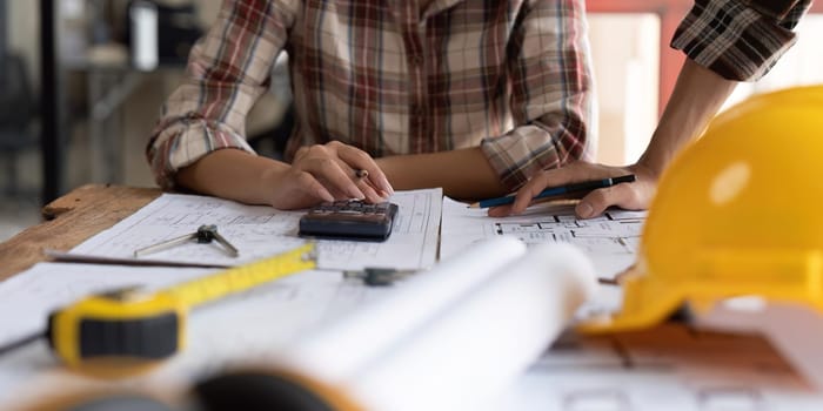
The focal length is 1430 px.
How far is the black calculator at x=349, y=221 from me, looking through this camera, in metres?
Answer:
1.450 metres
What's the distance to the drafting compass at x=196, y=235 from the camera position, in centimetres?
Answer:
142.9 centimetres
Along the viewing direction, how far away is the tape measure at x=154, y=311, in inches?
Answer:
40.5 inches
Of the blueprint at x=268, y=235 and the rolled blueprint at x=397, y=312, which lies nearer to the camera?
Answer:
The rolled blueprint
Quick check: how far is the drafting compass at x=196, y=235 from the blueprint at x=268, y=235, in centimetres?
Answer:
8.2 centimetres
